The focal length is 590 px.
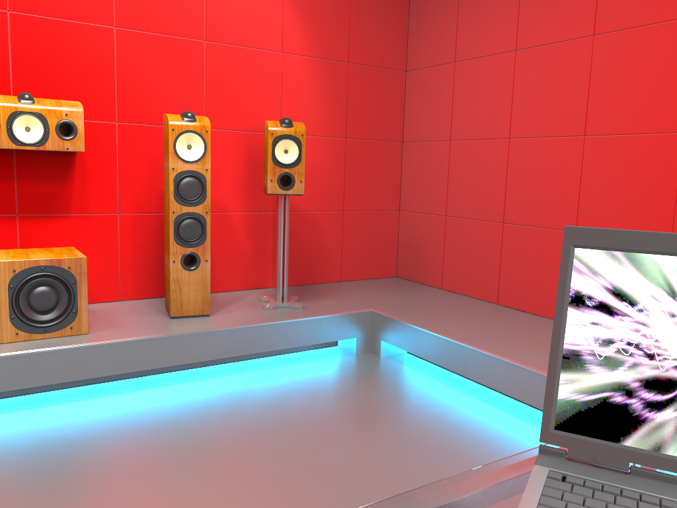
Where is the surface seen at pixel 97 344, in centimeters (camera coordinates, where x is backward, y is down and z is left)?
(-255, 39, 105)

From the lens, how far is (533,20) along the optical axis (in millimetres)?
3270

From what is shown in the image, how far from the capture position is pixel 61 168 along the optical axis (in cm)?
309

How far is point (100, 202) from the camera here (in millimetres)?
3221

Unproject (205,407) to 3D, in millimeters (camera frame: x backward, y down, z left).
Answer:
(-2537, 662, 574)

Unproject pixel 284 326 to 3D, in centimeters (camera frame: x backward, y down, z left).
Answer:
(-304, 38, 28)

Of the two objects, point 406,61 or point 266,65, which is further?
point 406,61

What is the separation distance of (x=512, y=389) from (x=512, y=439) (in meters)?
0.24

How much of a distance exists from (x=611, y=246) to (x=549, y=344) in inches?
87.8

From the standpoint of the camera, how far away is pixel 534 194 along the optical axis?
332 centimetres

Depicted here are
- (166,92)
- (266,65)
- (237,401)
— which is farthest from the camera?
(266,65)

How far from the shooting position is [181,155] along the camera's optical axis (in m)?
2.91

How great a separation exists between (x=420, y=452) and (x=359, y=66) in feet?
8.91

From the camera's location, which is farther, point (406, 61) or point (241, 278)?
point (406, 61)

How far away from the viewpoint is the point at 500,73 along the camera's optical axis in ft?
11.5

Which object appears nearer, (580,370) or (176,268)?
(580,370)

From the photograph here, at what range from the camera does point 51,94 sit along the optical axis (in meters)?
3.02

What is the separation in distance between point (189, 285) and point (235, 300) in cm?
50

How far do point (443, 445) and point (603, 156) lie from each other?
1.69m

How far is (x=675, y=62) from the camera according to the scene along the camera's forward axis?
8.66 ft

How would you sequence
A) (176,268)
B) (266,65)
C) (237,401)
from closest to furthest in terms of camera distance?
(237,401)
(176,268)
(266,65)

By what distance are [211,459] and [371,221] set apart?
2.45 metres

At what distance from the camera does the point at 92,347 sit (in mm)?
2541
